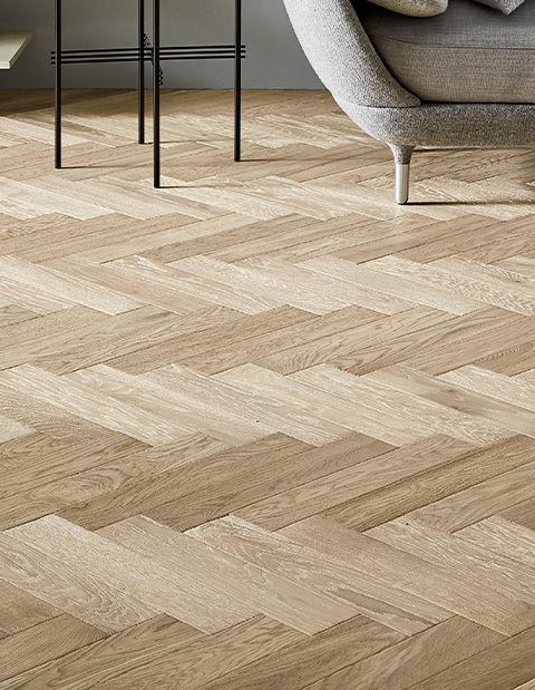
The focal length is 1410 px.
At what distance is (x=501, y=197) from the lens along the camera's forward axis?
10.8 feet

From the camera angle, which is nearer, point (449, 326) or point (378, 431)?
point (378, 431)

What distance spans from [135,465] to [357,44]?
133cm

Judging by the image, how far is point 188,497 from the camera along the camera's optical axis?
1.95 metres

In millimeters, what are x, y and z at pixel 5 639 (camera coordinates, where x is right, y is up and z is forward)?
(-299, -335, 1635)

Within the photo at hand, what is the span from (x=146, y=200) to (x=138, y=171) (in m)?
0.26

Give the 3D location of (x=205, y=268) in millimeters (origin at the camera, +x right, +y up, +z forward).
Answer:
(-124, 155, 2836)

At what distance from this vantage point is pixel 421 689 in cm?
155

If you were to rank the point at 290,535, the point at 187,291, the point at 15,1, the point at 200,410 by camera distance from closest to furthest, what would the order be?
1. the point at 290,535
2. the point at 200,410
3. the point at 187,291
4. the point at 15,1

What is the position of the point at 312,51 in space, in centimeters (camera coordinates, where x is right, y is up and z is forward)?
(10, 66, 316)

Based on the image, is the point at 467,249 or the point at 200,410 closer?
the point at 200,410

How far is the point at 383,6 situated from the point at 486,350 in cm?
97

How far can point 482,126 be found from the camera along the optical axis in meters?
3.06

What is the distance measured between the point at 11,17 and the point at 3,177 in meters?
1.20

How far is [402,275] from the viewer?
9.15 ft

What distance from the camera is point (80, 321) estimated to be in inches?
101

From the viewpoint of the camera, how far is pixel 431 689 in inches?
60.8

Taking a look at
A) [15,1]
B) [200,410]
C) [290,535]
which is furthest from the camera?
[15,1]

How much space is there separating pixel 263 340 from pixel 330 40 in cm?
89

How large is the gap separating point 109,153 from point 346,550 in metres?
2.08

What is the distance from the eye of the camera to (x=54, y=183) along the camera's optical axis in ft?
11.2

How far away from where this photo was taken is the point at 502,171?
3513mm
